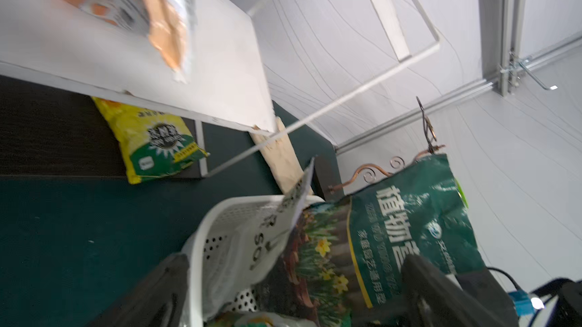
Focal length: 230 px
To line up with the yellow bag at pixel (158,146), should the gripper head left or head right?
left
For the white perforated basket at pixel (241,205) to reach the yellow bag at pixel (158,146), which vertical direction in the image does it need to move?
up
Is the white perforated basket at pixel (241,205) to the left or right of the gripper in the image?
left
